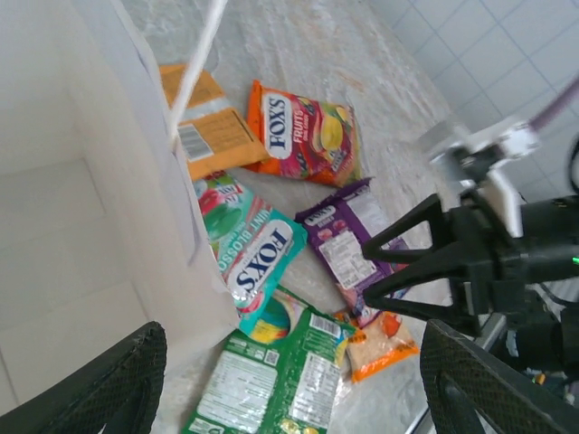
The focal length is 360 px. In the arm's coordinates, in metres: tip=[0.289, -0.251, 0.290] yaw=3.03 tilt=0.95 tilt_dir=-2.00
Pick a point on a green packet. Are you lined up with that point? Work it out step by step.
Green packet: pixel (274, 380)
Where the gripper would land, going straight down: (172, 362)
Gap right in the image ≈ 0.092 m
Gap up in the image ≈ -0.016 m
Image right, in the arm's axes = (cos(yaw), sin(yaw)) = (cos(3.03), sin(3.03)) = (-0.994, 0.111)
Image up, in the arm's axes = (-sin(yaw), cos(yaw)) = (-0.111, -0.994)
Move = gap right * image right + gap up * image up = 0.092 * (-0.994, 0.111) + (-0.016) * (-0.111, -0.994) = (-0.090, 0.026) m
Target = tip + move = (0.289, -0.251) + (-0.090, 0.026) = (0.199, -0.225) m
Distance to move = sqrt((-0.090)^2 + 0.026^2) = 0.094 m
Lined up (within 0.02 m)? 0.094 >= 0.02, so no
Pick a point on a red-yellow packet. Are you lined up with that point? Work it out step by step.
Red-yellow packet: pixel (308, 136)
Where the gripper would land, going straight down: (172, 362)
Gap right in the image ≈ 0.134 m
Gap up in the image ≈ 0.273 m
Image right, in the arm's axes = (cos(yaw), sin(yaw)) = (cos(3.03), sin(3.03)) = (-0.994, 0.111)
Image up, in the arm's axes = (-sin(yaw), cos(yaw)) = (-0.111, -0.994)
Move = gap right * image right + gap up * image up = 0.134 * (-0.994, 0.111) + 0.273 * (-0.111, -0.994) = (-0.163, -0.256) m
Target = tip + move = (0.289, -0.251) + (-0.163, -0.256) = (0.126, -0.507) m
Distance to move = sqrt((-0.163)^2 + (-0.256)^2) = 0.303 m
Lined up (within 0.02 m)? 0.303 >= 0.02, so no
